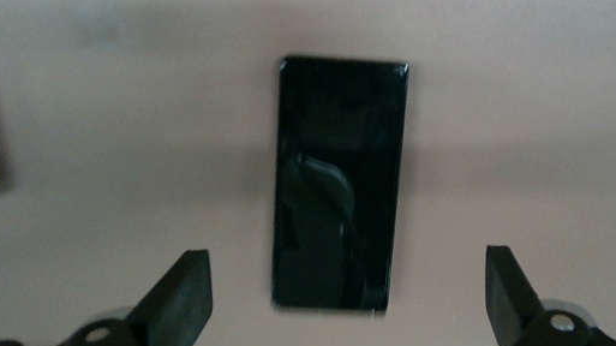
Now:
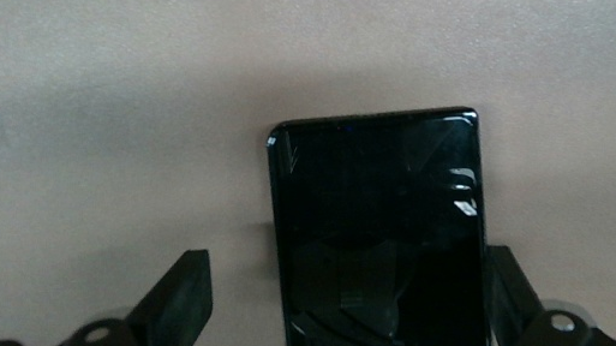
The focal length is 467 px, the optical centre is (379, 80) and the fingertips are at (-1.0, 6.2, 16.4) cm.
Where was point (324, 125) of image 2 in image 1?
[315, 61]
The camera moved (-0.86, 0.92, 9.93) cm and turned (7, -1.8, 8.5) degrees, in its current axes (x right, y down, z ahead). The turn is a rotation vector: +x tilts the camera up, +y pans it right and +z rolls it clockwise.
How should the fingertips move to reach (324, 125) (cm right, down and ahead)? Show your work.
In image 1: (315, 61)
Lens distortion: small
With the camera's turn undone = (315, 61) rotated by (-7, 1.8, -8.5) degrees = (332, 127)
Parallax in x = 332 - 324 = 8 px, too small to triangulate
Depth ~ 15.6 cm
Right of the camera = (x - centre x) * depth / focal length = (324 - 379) * 15.6 / 467 = -1.8 cm
Down from the camera = (y - centre y) * depth / focal length = (125 - 80) * 15.6 / 467 = 1.5 cm
From the fingertips = (right, down, depth) - fingertips = (-1.8, 1.5, 15.6) - (-1.0, 6.2, 16.4) = (-0.8, -4.7, -0.8) cm
Between the fingers? no
